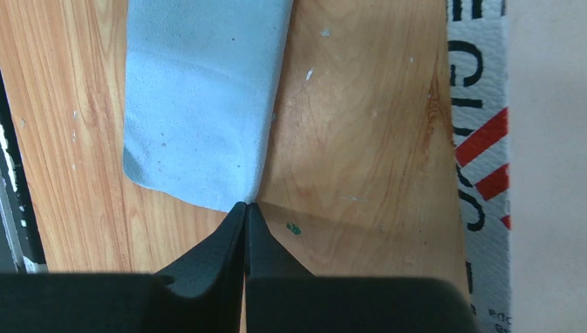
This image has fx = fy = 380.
Report the depth value at the surface at (423, 73). Measure in centimeters.
11.7 cm

Report the depth value at the surface at (269, 268). Measure in centimeters.
8.3 cm

Report the depth value at the surface at (310, 228). Measure in centimeters.
14.6 cm

Report the depth value at the surface at (250, 21). Measure in centimeters.
12.6 cm

Report the depth value at the surface at (91, 72). Measure in centimeters.
15.7 cm

Report the depth value at the surface at (64, 104). Measure in centimeters.
16.8 cm

What's the depth of the surface at (56, 185) in this frame, in centimeters?
18.7 cm

how far the surface at (250, 21) from the surface at (269, 268)
Measure in centimeters.
8.4 cm

